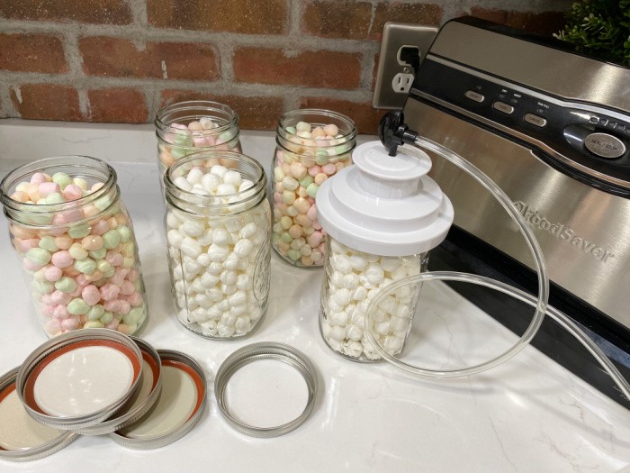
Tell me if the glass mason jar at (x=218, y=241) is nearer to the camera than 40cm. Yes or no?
no

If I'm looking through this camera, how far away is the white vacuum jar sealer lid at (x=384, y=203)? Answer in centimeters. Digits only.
63.6

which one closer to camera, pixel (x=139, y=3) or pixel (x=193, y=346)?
pixel (x=193, y=346)

